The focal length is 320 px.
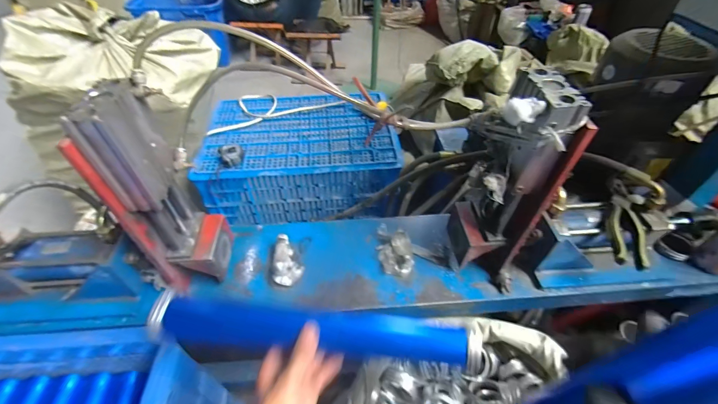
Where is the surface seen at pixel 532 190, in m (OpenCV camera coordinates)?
(0.238, -0.015, 0.442)

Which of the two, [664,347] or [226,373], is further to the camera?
[226,373]

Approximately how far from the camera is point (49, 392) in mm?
568

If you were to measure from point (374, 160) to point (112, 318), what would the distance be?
0.71m

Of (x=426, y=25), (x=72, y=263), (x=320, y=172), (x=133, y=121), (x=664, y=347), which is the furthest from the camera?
(x=426, y=25)

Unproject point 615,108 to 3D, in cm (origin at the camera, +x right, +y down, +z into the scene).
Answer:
(52.0, -19.1, 65.3)

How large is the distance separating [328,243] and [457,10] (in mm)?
2273

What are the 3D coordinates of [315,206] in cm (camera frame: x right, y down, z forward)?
(-14.4, 1.3, 105.7)

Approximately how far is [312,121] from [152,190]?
0.75 m

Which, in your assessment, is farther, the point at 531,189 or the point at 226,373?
the point at 226,373

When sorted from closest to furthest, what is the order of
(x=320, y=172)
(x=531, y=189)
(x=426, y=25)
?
(x=531, y=189) → (x=320, y=172) → (x=426, y=25)

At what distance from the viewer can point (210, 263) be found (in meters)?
0.50

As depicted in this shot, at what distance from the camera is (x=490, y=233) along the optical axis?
52.0cm

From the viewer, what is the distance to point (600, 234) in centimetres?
55.8

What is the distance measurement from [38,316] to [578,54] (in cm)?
157.3

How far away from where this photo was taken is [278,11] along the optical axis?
1914 millimetres

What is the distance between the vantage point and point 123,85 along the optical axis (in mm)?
352

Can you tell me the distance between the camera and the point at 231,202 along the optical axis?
1.00 m

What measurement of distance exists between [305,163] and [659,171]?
81.6 centimetres

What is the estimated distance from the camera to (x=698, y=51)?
0.58 m

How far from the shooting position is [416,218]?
25.84 inches

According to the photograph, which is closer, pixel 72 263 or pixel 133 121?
pixel 133 121

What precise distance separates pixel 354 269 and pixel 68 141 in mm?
427
